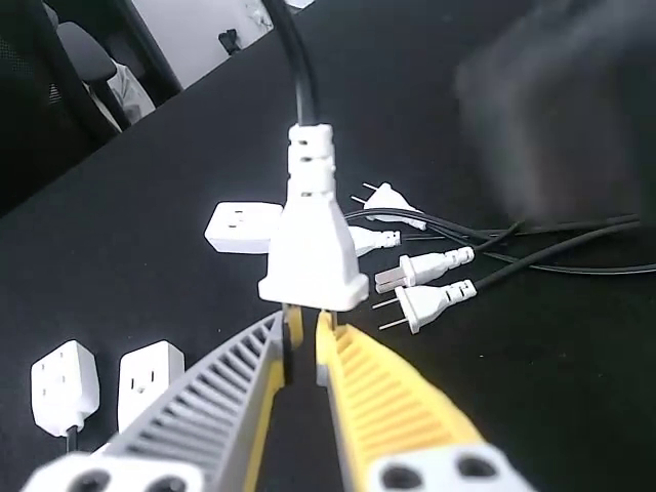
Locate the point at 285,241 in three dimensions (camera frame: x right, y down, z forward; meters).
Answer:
(-0.007, 0.000, 0.103)

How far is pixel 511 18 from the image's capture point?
0.367 metres

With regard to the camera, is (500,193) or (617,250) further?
(500,193)

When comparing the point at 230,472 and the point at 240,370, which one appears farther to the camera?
the point at 240,370

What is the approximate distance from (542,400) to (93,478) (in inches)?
7.46

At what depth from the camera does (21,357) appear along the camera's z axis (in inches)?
11.94

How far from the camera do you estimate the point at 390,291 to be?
0.254 meters

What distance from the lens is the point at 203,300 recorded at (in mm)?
288

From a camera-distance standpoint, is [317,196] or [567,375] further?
[567,375]

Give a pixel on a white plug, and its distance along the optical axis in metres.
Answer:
[311,256], 0.101 metres

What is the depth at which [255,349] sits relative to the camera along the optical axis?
0.354 feet

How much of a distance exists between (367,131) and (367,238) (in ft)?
0.329

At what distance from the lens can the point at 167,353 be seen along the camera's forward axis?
0.250m

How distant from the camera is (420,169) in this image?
0.983ft

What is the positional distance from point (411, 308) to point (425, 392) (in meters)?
0.144

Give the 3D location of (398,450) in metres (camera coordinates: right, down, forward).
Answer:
(0.013, 0.035, 0.078)

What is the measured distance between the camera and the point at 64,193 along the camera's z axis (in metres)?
0.398

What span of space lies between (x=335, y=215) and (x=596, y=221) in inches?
7.92
